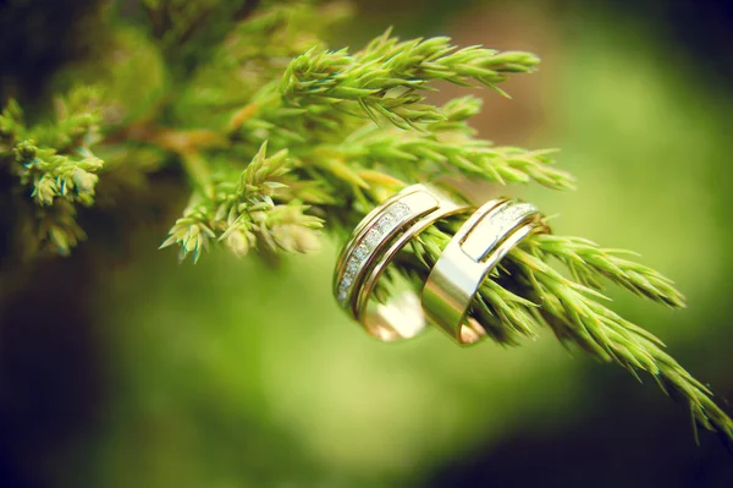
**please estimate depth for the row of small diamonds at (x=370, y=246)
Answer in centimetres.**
7.7 centimetres

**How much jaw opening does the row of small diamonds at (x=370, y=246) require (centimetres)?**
0.2 centimetres

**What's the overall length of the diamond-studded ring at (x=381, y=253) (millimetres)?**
20 millimetres

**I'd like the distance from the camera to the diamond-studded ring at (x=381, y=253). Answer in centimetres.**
7.8 centimetres

